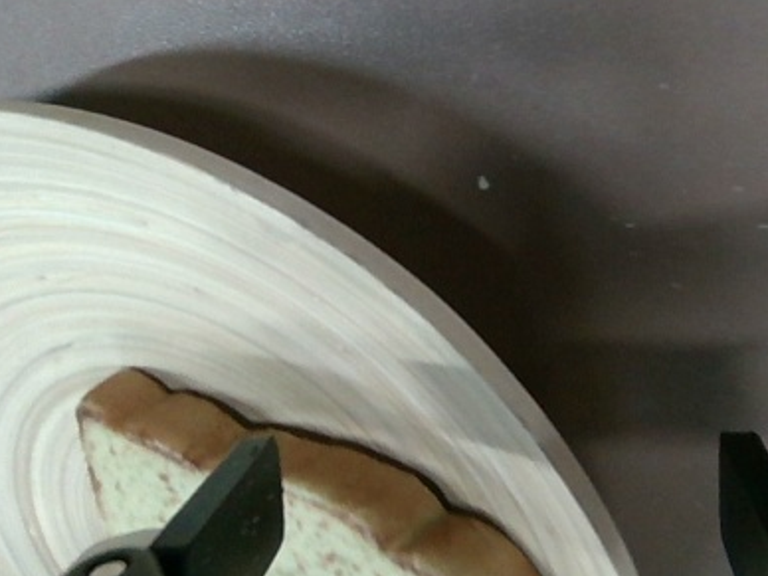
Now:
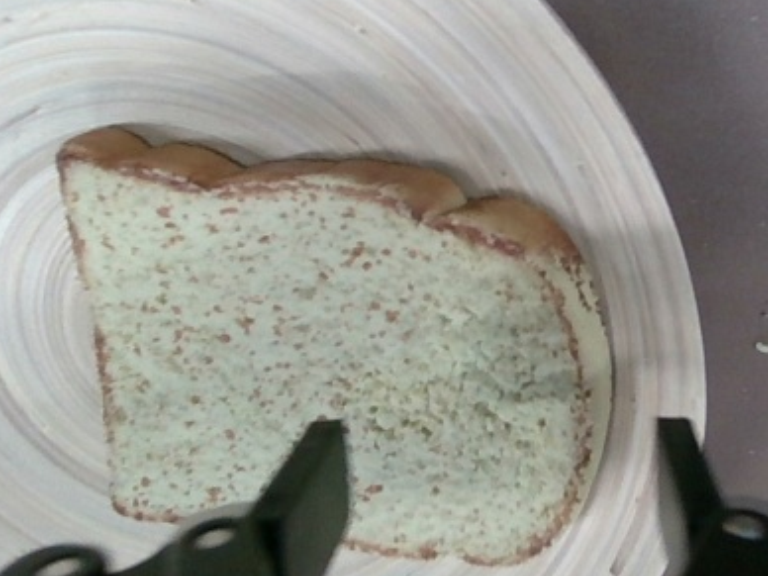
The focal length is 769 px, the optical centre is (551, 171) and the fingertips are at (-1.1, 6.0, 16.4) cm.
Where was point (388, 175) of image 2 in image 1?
[364, 488]
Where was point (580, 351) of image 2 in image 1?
out of view
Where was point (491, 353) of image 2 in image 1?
out of view
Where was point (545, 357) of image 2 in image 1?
out of view
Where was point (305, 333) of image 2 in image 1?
out of view
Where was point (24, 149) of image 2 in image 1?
[63, 373]
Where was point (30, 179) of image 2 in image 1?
[69, 396]
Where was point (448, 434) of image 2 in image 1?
out of view
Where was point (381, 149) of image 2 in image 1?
[368, 438]
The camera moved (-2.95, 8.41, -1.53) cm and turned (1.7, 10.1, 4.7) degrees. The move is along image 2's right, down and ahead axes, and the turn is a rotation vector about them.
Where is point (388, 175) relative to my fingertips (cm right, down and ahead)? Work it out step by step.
Same point in image 1: (364, 488)
Lens distortion: small
With the camera's turn undone = (364, 488) rotated by (-1.7, -10.1, -4.7) degrees = (239, 556)
Disparity in y = 556 − 175 = 381 px
Pixels from centre = 556 − 171 = 385 px
Depth = (focal length × move down − pixels from centre × move ahead) ÷ disparity = (769 × 8.41 − 385 × (-1.53)) ÷ 381 = (6467.29 − (-589.05)) ÷ 381 = 7056.34 ÷ 381 = 18.5 cm
Right of the camera = (x − centre x) × depth ÷ focal length = (388 − 551) × 18.5 ÷ 769 = -3.9 cm
Down from the camera = (y − centre y) × depth ÷ focal length = (175 − 171) × 18.5 ÷ 769 = 0.1 cm
Offset = (right, down, depth) − fingertips = (-3.9, 0.1, 18.5) − (-1.1, 6.0, 16.4) = (-2.8, -5.9, 2.1) cm
Between the fingers? no
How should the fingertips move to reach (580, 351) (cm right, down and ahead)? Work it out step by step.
Same point in image 1: out of view, so can't triangulate
Estimated depth ≈ 17.7 cm
Right of the camera = (x − centre x) × depth ÷ focal length = (580 − 551) × 17.7 ÷ 769 = 0.7 cm
Down from the camera = (y − centre y) × depth ÷ focal length = (351 − 171) × 17.7 ÷ 769 = 4.1 cm
Offset = (right, down, depth) − fingertips = (0.7, 4.1, 17.7) − (-1.1, 6.0, 16.4) = (1.8, -1.9, 1.3) cm
Between the fingers? no
